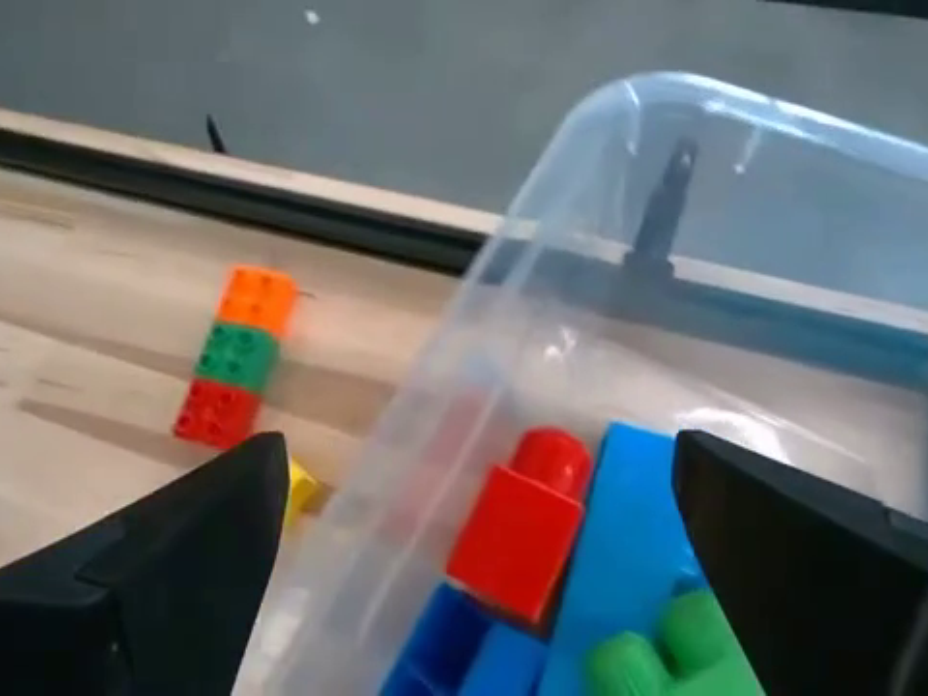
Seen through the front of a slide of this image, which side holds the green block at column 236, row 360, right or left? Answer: Left.
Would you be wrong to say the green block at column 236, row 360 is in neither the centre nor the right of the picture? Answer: No.
